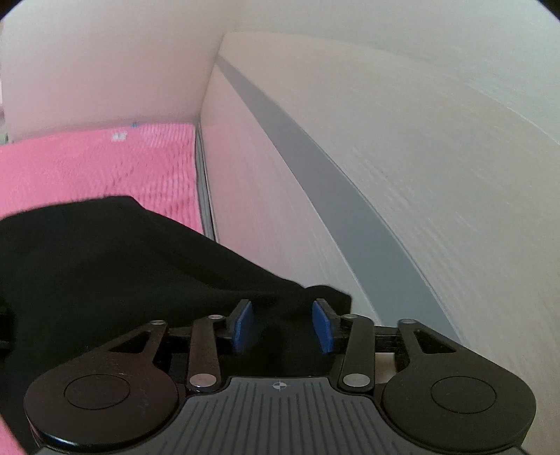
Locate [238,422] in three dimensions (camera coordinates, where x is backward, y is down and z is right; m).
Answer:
(-0.045, 0.037, -0.009)

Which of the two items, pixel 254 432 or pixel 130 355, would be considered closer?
pixel 254 432

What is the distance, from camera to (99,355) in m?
0.060

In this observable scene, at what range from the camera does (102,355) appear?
60 mm

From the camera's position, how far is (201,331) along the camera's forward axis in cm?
8.6

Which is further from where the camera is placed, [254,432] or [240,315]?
[240,315]

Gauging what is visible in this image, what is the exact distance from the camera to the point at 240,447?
38mm

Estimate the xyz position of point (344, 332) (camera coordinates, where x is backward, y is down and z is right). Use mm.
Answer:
(-96, 35, 24)

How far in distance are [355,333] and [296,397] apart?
1.53 inches

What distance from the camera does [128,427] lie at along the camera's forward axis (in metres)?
0.037

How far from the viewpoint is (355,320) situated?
3.86 inches

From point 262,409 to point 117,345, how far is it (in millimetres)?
54

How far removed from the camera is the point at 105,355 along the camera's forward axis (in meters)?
0.061

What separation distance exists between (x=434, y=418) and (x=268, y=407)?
3.8 centimetres

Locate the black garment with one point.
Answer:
(122, 265)

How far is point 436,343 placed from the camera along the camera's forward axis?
7.4cm

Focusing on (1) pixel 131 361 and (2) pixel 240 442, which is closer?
(2) pixel 240 442
